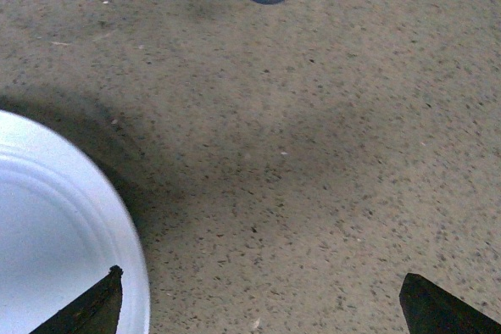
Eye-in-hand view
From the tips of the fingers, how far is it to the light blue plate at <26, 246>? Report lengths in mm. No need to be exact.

163 mm

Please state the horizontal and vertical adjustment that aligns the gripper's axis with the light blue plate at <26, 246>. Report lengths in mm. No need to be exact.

left by 129 mm / down by 50 mm

